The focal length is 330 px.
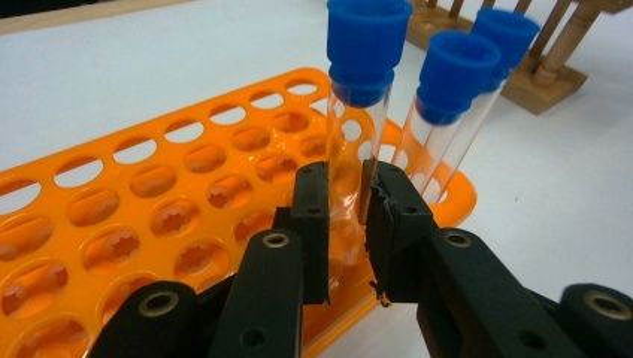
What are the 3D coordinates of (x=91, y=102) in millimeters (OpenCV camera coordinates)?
(-168, -58, 240)

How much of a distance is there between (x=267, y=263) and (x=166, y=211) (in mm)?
75

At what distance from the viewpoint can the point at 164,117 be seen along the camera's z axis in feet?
0.51

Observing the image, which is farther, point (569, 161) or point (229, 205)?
point (569, 161)

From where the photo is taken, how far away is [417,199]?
0.260ft

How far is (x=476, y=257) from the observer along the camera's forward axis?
0.07 metres

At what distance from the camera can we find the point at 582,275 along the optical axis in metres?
0.17

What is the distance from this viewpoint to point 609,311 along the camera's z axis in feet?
0.18

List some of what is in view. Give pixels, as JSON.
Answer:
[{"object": "clear test tube", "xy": [351, 142]}]

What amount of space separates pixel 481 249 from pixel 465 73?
38 mm

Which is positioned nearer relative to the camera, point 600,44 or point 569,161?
point 569,161

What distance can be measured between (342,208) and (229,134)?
8.7 cm

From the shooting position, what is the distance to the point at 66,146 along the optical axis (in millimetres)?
209

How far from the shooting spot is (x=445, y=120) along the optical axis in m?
0.08

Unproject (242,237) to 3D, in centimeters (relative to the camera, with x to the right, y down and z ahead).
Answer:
(-2.7, 2.1, 11.9)

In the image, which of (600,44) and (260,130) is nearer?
(260,130)

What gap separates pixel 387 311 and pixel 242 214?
8.2 cm

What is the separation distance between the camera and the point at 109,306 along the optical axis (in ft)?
0.33
